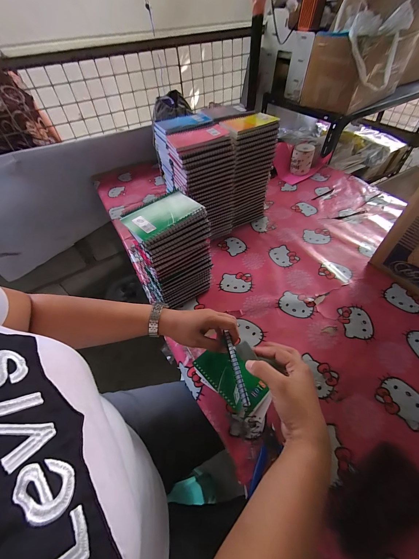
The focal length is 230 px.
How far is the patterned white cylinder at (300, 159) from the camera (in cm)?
93.8
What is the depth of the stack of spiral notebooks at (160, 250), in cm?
49.7
